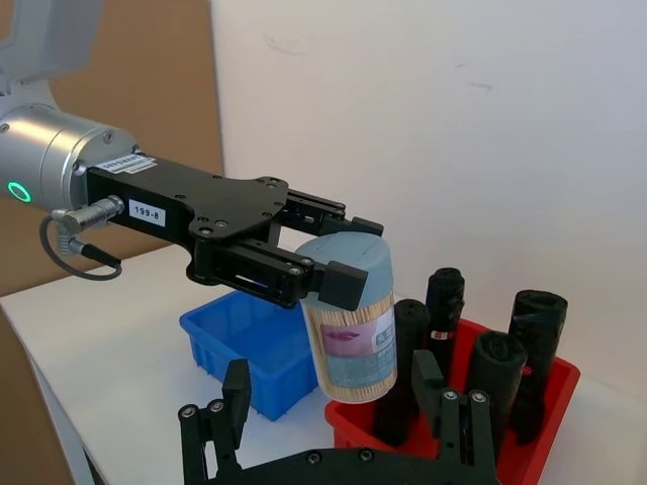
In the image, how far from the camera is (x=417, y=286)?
67.1 centimetres

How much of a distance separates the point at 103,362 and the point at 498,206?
1.881ft

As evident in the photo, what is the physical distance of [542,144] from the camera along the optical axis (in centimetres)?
48.0

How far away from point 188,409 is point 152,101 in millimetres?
779

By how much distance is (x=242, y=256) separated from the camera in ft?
0.55

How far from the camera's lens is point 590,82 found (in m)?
0.43

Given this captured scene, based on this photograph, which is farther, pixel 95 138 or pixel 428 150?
pixel 428 150

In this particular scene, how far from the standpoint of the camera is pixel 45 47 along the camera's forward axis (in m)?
0.19

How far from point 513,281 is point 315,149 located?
40.1 cm

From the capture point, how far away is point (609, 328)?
48.8 centimetres

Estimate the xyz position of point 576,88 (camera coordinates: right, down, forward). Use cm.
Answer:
(28.5, -17.3, 44.0)

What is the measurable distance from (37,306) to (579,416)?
79.2 centimetres

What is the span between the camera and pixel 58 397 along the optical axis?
480 mm

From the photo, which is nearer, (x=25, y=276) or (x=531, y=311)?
(x=531, y=311)

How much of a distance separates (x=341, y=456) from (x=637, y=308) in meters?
0.50

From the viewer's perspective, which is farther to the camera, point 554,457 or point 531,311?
point 554,457

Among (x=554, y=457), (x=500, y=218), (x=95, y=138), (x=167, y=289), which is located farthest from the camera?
(x=167, y=289)

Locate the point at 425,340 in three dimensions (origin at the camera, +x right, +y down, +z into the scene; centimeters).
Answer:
(9.5, 8.9, 36.5)

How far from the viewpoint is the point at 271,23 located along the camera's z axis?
71.3cm

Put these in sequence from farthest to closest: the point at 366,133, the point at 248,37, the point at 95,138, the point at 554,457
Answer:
the point at 248,37, the point at 366,133, the point at 554,457, the point at 95,138

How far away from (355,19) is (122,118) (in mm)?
467

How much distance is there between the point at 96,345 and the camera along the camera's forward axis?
1.845ft

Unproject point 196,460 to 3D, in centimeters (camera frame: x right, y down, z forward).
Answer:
(-3.9, 6.7, 12.2)
